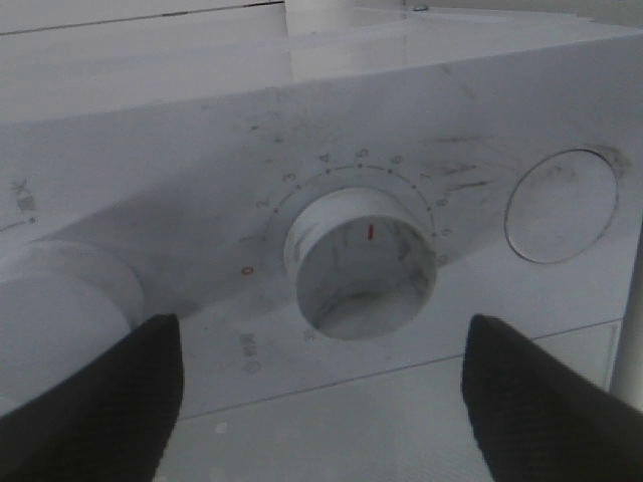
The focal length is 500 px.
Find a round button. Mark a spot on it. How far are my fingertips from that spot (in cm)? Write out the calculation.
Where the fingertips would meet: at (322, 351), depth ≈ 12.0 cm
Round button: at (562, 206), depth ≈ 14.6 cm
Forward = object depth - fingertip depth = 14.6 - 12.0 = 2.6 cm
Right of the fingertips ≈ 6.9 cm
Down from the fingertips ≈ -3.6 cm
Total distance = sqrt(forward^2 + right^2 + down^2) = sqrt(2.6^2 + 6.9^2 + (-3.6)^2) = 8.2 cm
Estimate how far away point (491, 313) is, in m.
0.16
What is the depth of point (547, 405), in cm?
8.4
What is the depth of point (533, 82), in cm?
13.0
